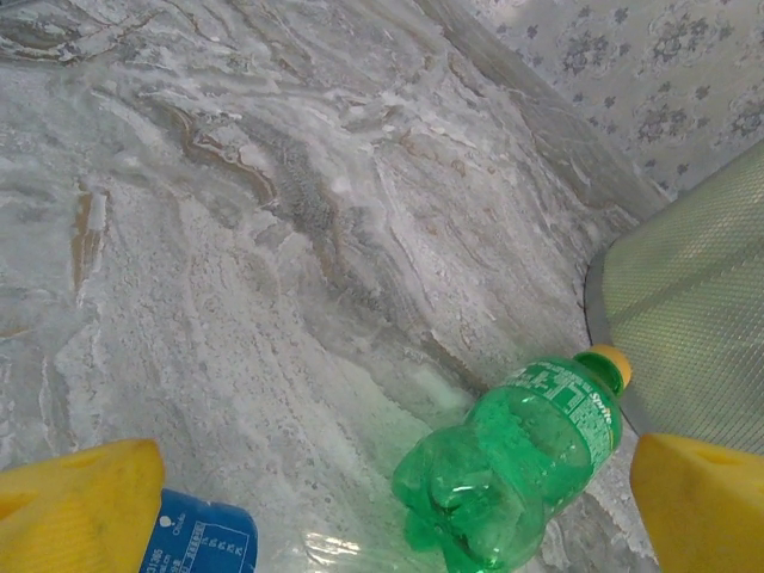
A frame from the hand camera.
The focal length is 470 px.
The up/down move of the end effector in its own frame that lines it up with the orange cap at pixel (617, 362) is 81 mm down.
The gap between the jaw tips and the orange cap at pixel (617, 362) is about 216 mm.
